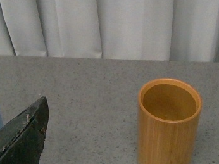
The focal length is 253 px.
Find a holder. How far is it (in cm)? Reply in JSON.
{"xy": [169, 139], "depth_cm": 31.3}
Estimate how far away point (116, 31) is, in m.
0.613
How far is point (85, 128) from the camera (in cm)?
44.4
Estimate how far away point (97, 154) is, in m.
0.400
